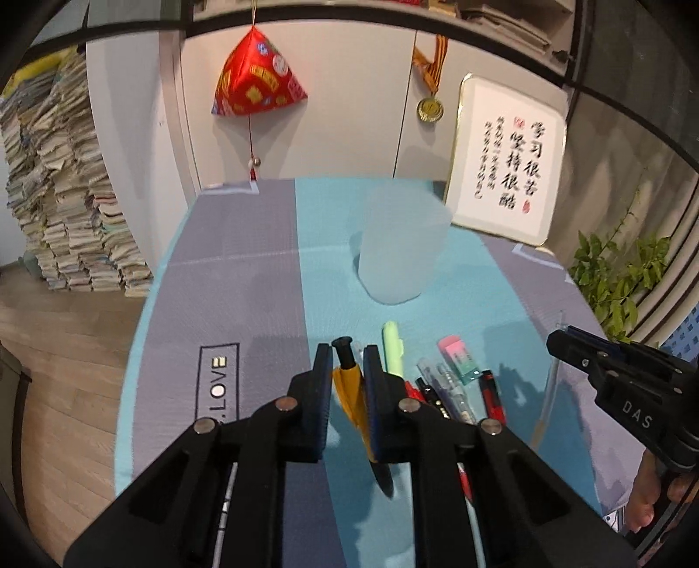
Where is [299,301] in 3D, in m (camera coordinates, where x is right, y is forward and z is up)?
(-0.051, 0.258, -0.016)

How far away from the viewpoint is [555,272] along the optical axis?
0.326m

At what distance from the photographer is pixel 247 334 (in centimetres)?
22.8

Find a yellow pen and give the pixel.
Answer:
[349,391]

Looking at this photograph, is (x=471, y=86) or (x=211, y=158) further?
(x=211, y=158)

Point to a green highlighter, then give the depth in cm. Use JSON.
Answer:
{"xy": [393, 349], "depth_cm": 21.9}

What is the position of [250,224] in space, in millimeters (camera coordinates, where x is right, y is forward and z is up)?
(-134, 334, 81)

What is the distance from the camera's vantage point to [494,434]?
2.38 inches

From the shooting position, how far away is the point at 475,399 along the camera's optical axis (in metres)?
0.201

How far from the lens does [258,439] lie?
0.200ft

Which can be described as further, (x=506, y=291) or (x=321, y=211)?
(x=321, y=211)

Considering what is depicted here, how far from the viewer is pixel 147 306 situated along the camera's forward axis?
231mm

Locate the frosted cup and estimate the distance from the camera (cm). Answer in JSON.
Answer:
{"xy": [402, 244], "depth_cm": 20.8}

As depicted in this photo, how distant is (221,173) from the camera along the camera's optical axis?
586 mm

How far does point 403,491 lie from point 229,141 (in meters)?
0.702

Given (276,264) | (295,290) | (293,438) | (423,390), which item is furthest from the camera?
(276,264)

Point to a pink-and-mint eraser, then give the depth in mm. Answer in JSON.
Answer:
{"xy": [457, 354], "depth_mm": 221}

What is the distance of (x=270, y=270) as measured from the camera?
282 millimetres

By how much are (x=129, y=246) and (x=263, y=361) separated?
2.902 feet

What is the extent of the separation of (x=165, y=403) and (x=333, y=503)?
0.157 meters

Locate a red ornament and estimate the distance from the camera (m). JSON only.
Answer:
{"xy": [256, 76], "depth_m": 0.327}

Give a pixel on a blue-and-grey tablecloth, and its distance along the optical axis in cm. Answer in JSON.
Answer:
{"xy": [245, 271], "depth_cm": 27.7}

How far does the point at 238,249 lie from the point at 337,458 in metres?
0.249
